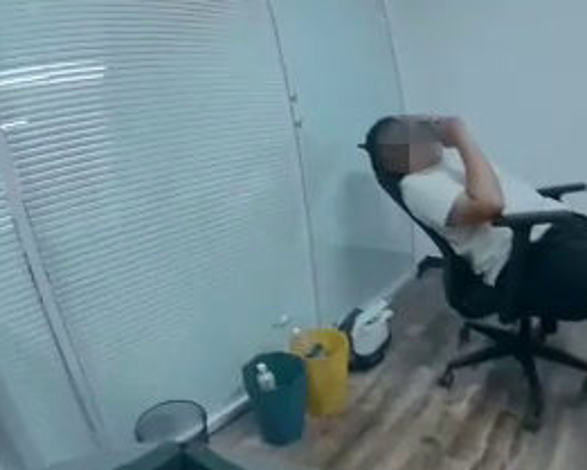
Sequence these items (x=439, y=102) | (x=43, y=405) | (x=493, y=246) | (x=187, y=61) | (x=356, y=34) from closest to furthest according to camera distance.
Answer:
(x=43, y=405) → (x=187, y=61) → (x=493, y=246) → (x=356, y=34) → (x=439, y=102)

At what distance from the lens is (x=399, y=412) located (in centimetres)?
118.3

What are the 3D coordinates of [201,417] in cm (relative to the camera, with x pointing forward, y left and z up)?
(96.7, 27.4, -58.8)

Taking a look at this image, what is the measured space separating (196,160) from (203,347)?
62.5 cm

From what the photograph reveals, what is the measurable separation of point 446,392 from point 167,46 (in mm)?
1566

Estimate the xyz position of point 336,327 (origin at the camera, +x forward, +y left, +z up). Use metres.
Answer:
(1.658, -0.219, -0.443)

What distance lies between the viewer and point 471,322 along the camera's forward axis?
1.571 m

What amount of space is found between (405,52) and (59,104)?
78.03 inches

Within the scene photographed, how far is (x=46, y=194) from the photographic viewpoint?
0.693 m

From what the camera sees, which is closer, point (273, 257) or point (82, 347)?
point (82, 347)

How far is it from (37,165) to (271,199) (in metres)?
0.811

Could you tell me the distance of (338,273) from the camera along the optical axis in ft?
5.393

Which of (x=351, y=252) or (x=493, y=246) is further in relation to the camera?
(x=351, y=252)

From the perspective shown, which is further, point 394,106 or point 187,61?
point 394,106

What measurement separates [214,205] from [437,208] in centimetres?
75.0

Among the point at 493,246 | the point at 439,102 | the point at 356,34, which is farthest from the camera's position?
the point at 439,102

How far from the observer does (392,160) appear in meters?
1.356

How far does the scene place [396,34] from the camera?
2.019 metres

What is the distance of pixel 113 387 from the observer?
0.839 m

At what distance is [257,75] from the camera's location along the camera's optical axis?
1.214 m

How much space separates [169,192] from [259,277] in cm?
48.0

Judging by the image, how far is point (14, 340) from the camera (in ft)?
2.067

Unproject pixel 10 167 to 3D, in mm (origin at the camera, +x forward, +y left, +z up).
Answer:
(620, 652, 185)
